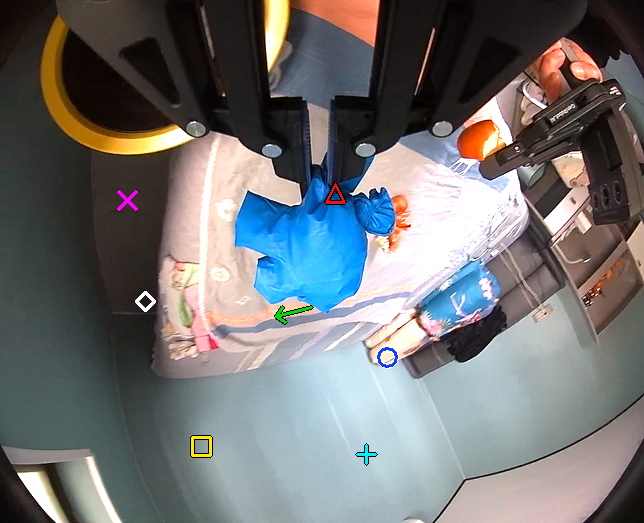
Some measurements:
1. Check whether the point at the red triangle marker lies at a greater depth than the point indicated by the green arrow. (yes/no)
No.
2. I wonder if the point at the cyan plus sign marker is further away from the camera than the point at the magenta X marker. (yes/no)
Yes.
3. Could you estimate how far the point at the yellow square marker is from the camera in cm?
102.8 cm.
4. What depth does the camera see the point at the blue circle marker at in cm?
206.5 cm.
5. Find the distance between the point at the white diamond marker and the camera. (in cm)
125.1 cm.
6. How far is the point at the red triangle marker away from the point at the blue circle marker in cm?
223.8 cm.
